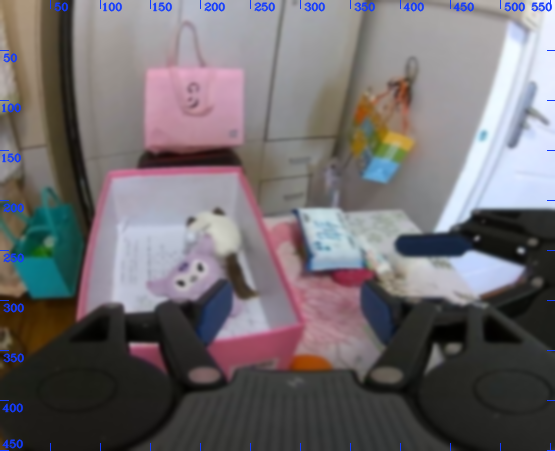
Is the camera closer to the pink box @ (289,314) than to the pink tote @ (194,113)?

yes

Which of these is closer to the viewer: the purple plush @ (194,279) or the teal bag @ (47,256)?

the purple plush

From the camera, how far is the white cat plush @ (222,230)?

about 16 in

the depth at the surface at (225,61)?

about 37 in

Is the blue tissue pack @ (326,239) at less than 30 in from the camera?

yes

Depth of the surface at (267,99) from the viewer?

about 43 in

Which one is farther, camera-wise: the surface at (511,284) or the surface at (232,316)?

the surface at (511,284)

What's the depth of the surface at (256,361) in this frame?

about 11 in

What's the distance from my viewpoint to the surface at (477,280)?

about 47 in

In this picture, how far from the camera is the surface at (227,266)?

about 16 in

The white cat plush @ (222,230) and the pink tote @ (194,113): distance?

about 24 in

